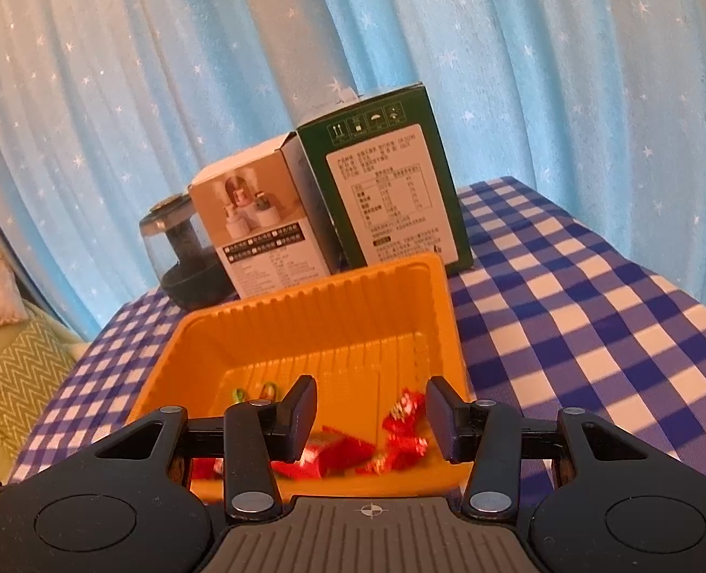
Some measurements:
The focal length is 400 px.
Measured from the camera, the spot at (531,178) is 648 millimetres away.
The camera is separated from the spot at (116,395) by 460 millimetres.
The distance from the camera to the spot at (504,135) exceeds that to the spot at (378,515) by 560 millimetres.
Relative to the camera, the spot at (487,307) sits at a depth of 367 millimetres.
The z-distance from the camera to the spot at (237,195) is 472 millimetres.
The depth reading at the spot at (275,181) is 461 millimetres.
